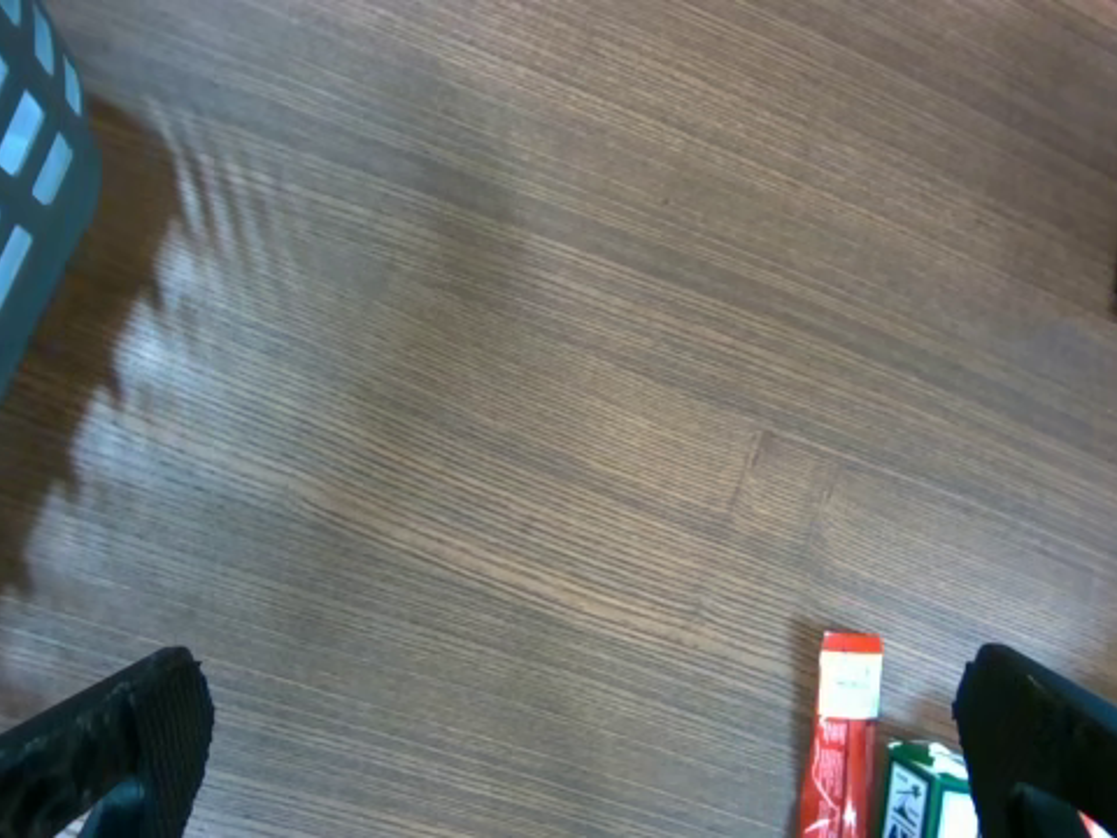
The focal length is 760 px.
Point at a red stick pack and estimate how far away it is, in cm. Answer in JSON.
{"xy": [843, 755], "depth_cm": 29.9}
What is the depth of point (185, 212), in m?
0.288
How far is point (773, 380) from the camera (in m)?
0.322
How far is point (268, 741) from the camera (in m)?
0.269
